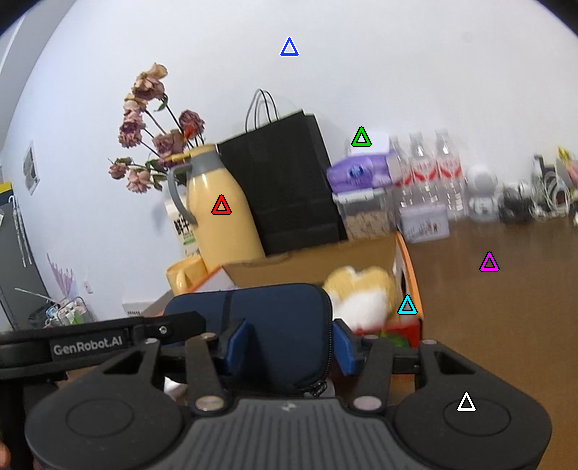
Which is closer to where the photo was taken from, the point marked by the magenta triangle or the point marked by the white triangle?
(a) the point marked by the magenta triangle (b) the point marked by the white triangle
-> (b)
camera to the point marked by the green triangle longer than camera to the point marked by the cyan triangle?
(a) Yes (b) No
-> (a)
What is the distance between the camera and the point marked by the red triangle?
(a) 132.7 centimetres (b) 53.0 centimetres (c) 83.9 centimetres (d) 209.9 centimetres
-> (b)
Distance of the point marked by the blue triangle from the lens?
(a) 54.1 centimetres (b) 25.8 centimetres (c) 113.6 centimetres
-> (a)
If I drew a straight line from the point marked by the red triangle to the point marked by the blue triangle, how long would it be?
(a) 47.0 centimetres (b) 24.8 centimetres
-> (a)
